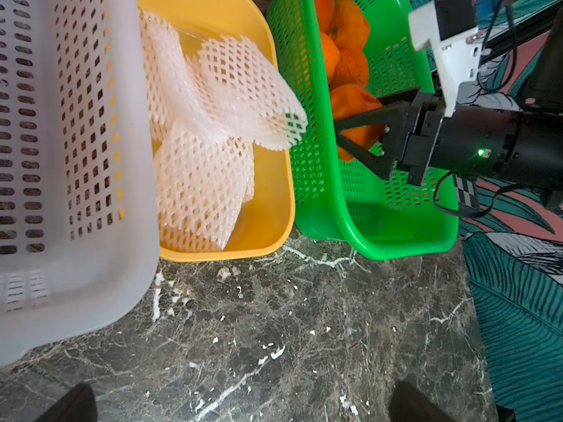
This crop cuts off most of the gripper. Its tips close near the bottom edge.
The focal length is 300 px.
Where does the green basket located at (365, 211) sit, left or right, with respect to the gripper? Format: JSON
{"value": "right"}
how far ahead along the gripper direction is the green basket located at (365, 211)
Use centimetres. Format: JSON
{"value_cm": 35.5}
